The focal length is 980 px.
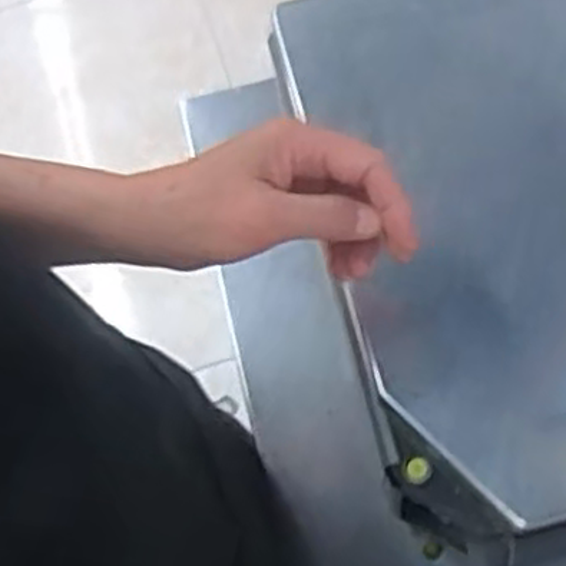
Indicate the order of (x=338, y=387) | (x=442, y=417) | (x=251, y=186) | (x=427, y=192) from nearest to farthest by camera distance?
(x=251, y=186) → (x=442, y=417) → (x=427, y=192) → (x=338, y=387)

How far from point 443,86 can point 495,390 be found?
0.197m

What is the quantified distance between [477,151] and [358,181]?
6.43 inches

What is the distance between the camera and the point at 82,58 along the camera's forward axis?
180.5 cm

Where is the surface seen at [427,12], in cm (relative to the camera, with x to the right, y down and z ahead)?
(9.4, -17.6, 61.7)

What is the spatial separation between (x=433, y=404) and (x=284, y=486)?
0.182 meters

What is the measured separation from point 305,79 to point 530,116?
0.143 m

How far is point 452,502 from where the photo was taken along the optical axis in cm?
52.6

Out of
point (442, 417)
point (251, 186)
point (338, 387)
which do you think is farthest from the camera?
point (338, 387)

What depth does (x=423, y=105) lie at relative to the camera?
0.597 m

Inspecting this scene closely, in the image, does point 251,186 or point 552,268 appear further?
point 552,268

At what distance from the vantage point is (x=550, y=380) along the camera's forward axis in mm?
520

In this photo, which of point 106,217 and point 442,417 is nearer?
point 106,217

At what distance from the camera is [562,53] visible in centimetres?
59.6

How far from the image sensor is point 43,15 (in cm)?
186.0

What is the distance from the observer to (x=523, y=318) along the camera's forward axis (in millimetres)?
540

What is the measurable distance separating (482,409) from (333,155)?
0.167 meters

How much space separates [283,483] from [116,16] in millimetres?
1340

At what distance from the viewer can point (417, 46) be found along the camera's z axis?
609 mm

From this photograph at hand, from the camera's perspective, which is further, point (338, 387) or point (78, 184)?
point (338, 387)

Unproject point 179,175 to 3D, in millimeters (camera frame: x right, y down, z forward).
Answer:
(-46, -49, 447)

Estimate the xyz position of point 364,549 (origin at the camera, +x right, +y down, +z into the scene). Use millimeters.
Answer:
(54, 170, 653)

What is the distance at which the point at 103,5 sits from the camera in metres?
1.830
